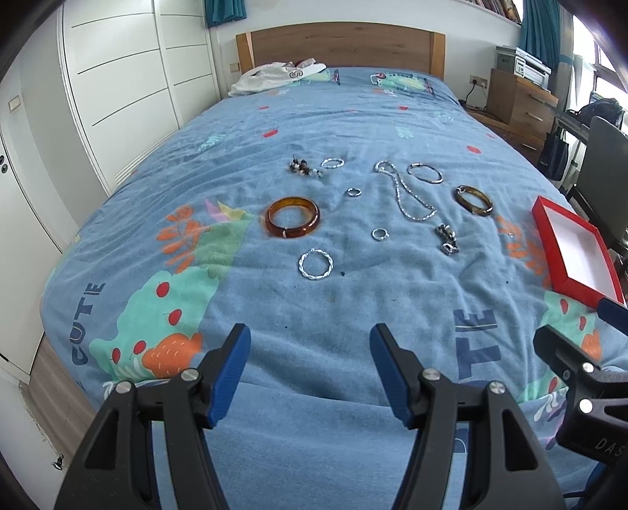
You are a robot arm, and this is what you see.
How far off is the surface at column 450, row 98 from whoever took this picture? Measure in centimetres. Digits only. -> 100
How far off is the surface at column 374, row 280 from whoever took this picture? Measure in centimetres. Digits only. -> 26
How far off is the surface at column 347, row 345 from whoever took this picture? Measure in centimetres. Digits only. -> 21
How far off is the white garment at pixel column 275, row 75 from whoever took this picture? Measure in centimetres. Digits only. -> 113
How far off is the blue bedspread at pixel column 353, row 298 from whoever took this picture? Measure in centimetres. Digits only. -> 25
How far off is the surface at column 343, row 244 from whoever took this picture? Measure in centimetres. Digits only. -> 30
